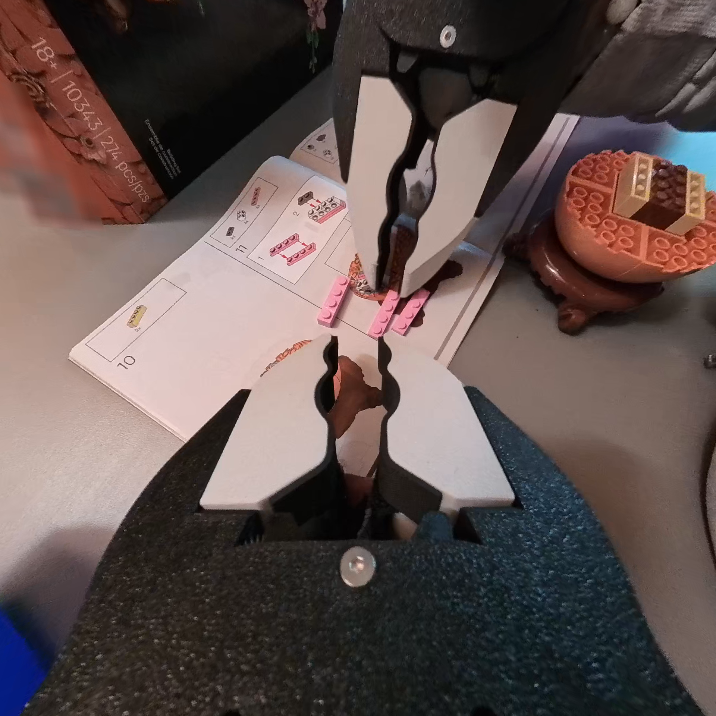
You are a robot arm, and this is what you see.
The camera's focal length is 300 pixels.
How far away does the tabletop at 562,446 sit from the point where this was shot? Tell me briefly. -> I'd estimate 15.5 cm.
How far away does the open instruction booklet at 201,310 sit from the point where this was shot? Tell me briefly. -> I'd estimate 17.7 cm.
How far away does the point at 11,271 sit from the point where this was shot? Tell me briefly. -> I'd estimate 18.1 cm.
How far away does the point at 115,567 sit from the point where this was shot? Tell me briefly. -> I'd estimate 5.4 cm.
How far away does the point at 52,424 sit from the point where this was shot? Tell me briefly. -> I'd estimate 14.8 cm.
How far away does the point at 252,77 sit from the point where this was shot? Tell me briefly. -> I'd estimate 21.8 cm.
